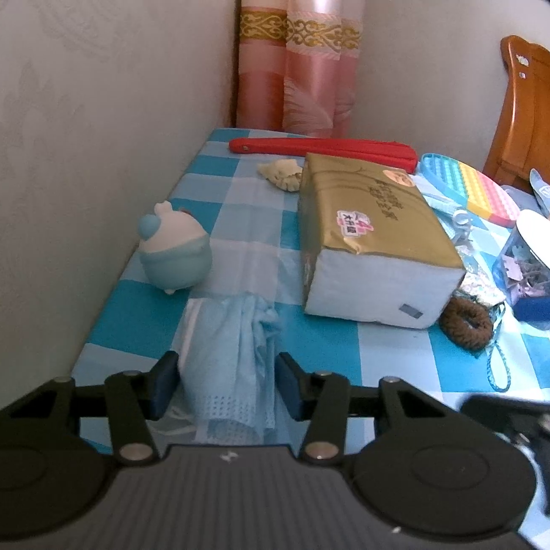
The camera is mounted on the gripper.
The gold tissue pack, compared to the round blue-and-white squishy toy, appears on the right side in the image.
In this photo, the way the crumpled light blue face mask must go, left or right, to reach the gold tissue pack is right.
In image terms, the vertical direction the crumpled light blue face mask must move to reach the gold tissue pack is up.
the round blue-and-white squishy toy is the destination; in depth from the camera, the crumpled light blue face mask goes farther
